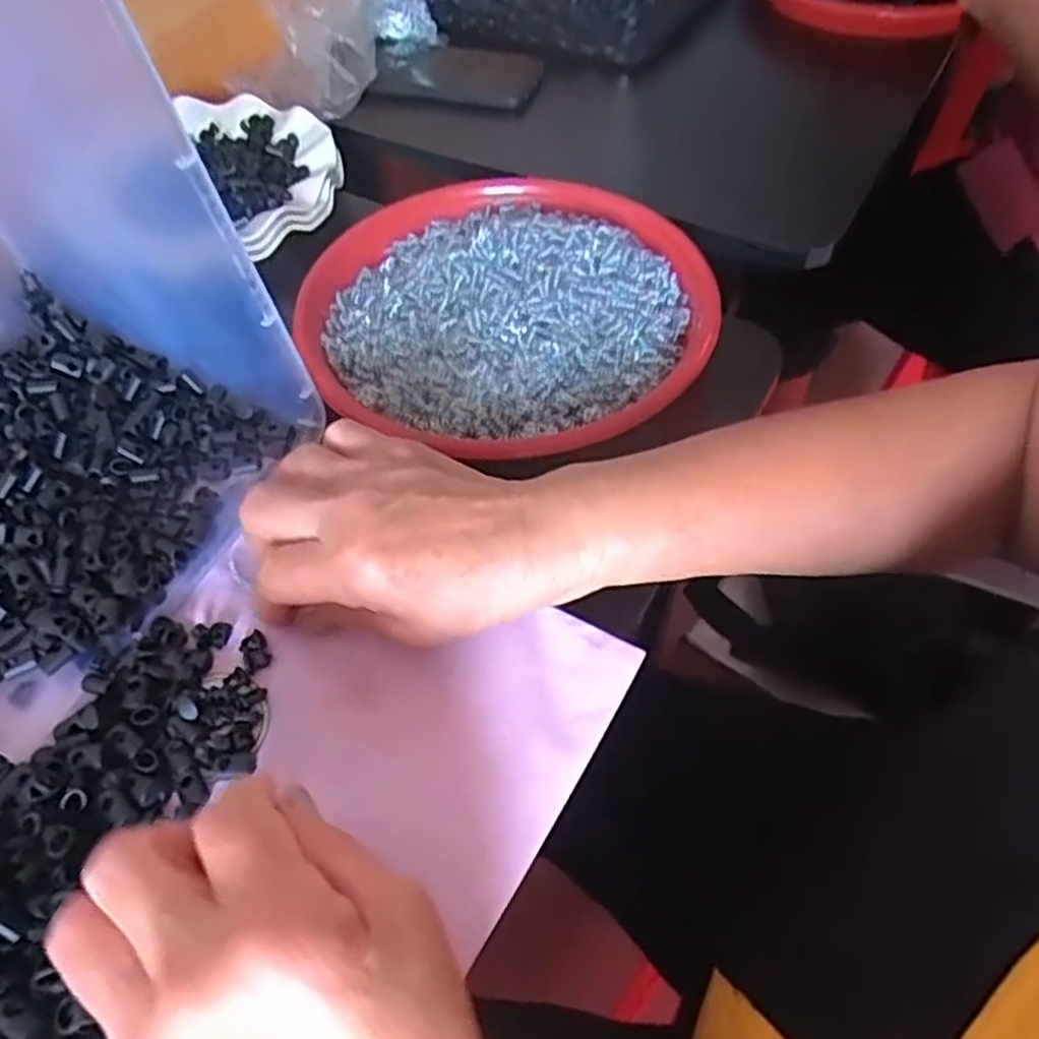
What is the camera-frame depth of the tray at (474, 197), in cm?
45.7
